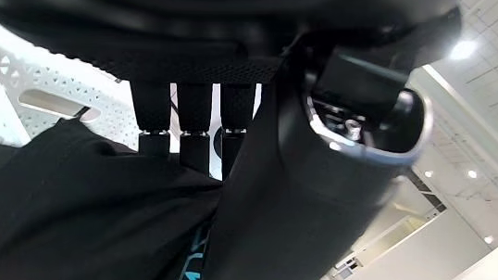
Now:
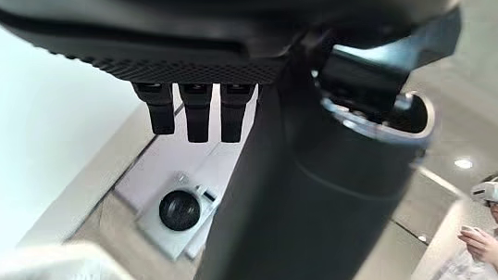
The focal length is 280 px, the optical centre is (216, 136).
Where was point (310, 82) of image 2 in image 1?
on the gripper
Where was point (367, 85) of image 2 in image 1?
on the gripper
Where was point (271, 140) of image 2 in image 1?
on the gripper
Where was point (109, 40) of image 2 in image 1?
on the gripper
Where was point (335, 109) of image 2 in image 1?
moved
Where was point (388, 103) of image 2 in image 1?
on the gripper
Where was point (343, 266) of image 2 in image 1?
on the gripper
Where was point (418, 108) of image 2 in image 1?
on the gripper
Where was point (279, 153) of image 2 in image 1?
on the gripper
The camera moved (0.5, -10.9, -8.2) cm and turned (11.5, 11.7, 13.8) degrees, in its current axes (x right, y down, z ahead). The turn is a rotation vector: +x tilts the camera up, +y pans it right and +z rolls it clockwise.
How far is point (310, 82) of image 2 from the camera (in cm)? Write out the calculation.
In image 1: it moves with the camera, so can't triangulate
Depth ~ 6.3 cm
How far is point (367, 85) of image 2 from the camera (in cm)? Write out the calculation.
In image 1: it moves with the camera, so can't triangulate
Depth ~ 6.3 cm
